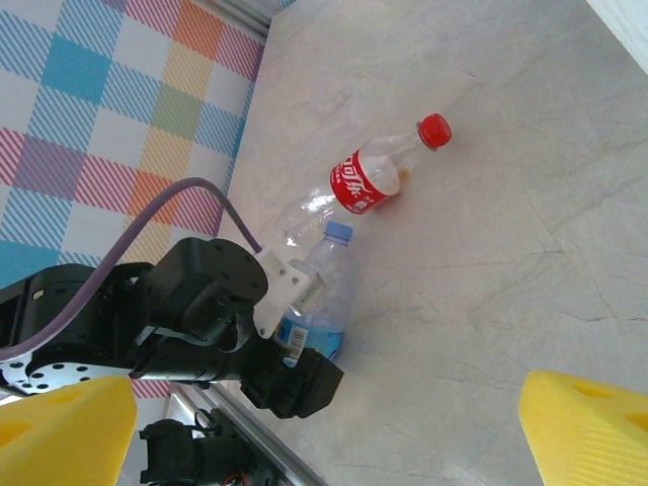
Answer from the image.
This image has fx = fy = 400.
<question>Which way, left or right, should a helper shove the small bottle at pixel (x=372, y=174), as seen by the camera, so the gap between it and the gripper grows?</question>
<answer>right</answer>
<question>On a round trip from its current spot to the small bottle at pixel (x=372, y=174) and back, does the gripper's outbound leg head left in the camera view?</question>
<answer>no</answer>
